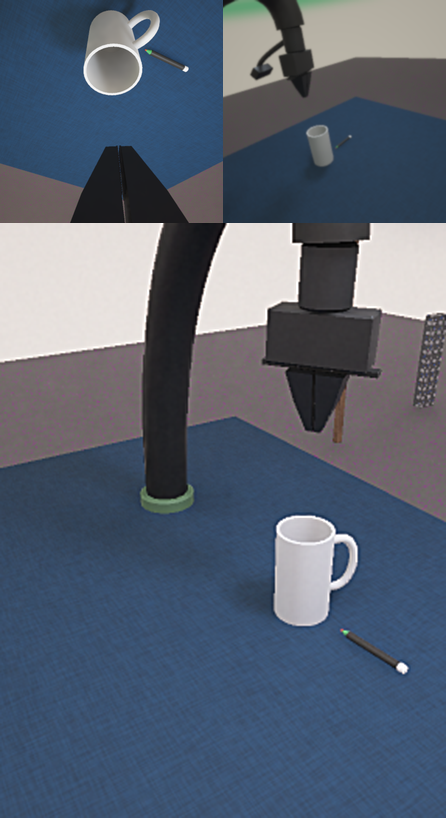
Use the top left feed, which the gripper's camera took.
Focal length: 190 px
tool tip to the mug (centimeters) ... 19.8
